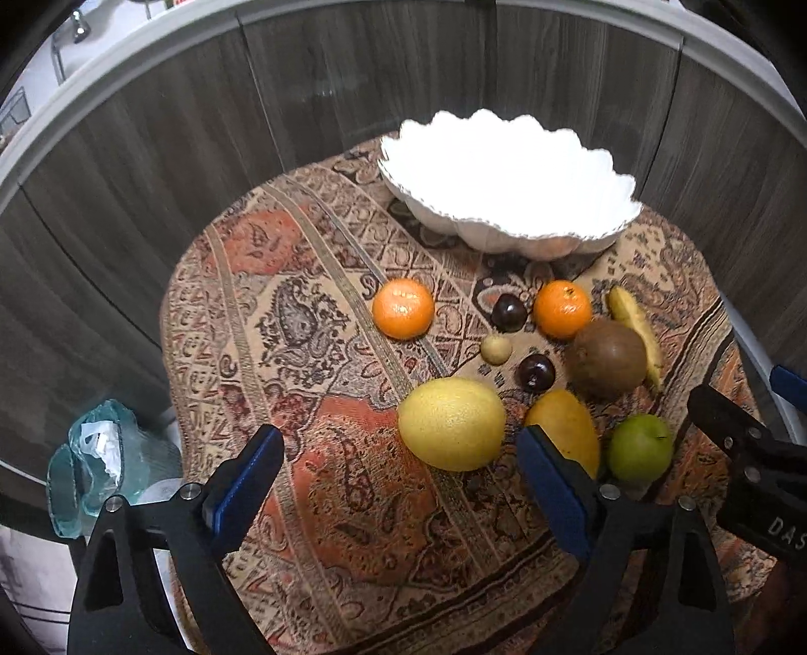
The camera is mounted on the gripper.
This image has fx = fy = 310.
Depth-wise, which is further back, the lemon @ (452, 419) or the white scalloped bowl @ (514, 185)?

the white scalloped bowl

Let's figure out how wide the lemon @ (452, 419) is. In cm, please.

5.9 centimeters

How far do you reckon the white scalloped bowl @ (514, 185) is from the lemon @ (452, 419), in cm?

30.8 centimeters

